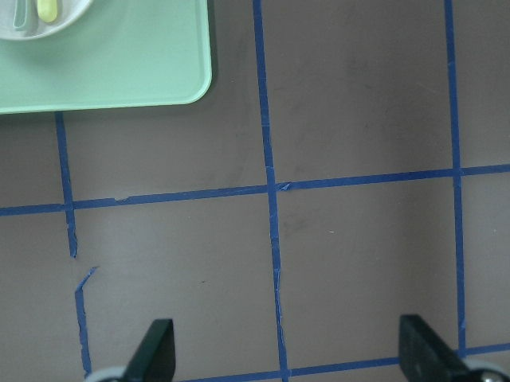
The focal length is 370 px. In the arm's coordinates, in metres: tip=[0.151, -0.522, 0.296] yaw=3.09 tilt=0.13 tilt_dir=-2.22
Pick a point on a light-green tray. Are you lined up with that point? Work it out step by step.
Light-green tray: pixel (131, 52)
Where the gripper would land: (251, 238)
Offset right in the image ~ -0.136 m
Offset up in the image ~ 0.226 m
Image right, in the arm's axes = (cos(yaw), sin(yaw)) = (cos(3.09), sin(3.09)) = (-0.999, 0.052)
Image up, in the arm's axes = (-sin(yaw), cos(yaw)) = (-0.052, -0.999)
Move = offset right * image right + offset up * image up = -0.136 * (-0.999, 0.052) + 0.226 * (-0.052, -0.999) = (0.124, -0.233) m
Goal = tip + move = (0.151, -0.522) + (0.124, -0.233) = (0.275, -0.755) m
Distance to move = sqrt(0.124**2 + (-0.233)**2) = 0.264 m
Lined up (within 0.02 m)? 0.264 >= 0.02, so no
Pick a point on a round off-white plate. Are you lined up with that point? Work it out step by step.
Round off-white plate: pixel (37, 31)
Where the gripper would land: (251, 238)
Offset right in the image ~ -0.241 m
Offset up in the image ~ 0.250 m
Image right, in the arm's axes = (cos(yaw), sin(yaw)) = (cos(3.09), sin(3.09)) = (-0.999, 0.052)
Image up, in the arm's axes = (-sin(yaw), cos(yaw)) = (-0.052, -0.999)
Move = offset right * image right + offset up * image up = -0.241 * (-0.999, 0.052) + 0.250 * (-0.052, -0.999) = (0.228, -0.262) m
Goal = tip + move = (0.151, -0.522) + (0.228, -0.262) = (0.379, -0.784) m
Distance to move = sqrt(0.228**2 + (-0.262)**2) = 0.347 m
Lined up (within 0.02 m)? 0.347 >= 0.02, so no
